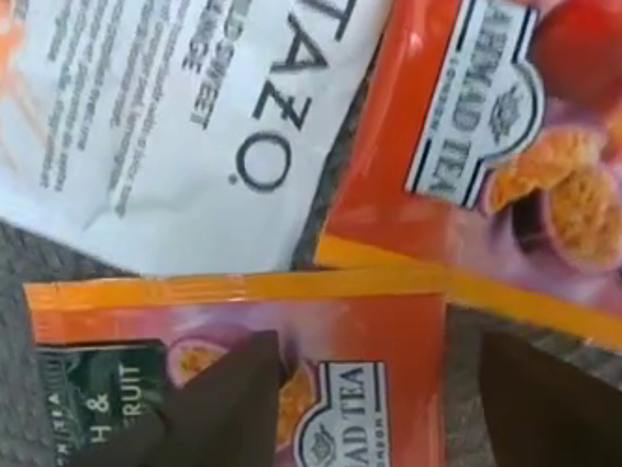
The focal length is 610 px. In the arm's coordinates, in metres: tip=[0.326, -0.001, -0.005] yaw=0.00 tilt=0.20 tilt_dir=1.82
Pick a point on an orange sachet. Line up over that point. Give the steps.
Orange sachet: at (296, 428)
Going straight down, the gripper lands at: (387, 357)
Error right in the picture ≈ -0.017 m
Error up in the picture ≈ -0.014 m
Picture right, in the arm's axes = (cos(yaw), sin(yaw)) = (cos(0.00), sin(0.00)) = (1.000, 0.000)
Picture up, in the arm's axes = (-sin(yaw), cos(yaw)) = (0.000, 1.000)
Move = error right * picture right + error up * picture up = -0.017 * (1.000, 0.000) + (-0.014) * (0.000, 1.000) = (-0.017, -0.014) m
Target = tip + move = (0.326, -0.001) + (-0.017, -0.014) = (0.309, -0.015) m
Length of the move = sqrt((-0.017)^2 + (-0.014)^2) = 0.022 m
Already lined up (within 0.02 m)? 0.022 >= 0.02, so no
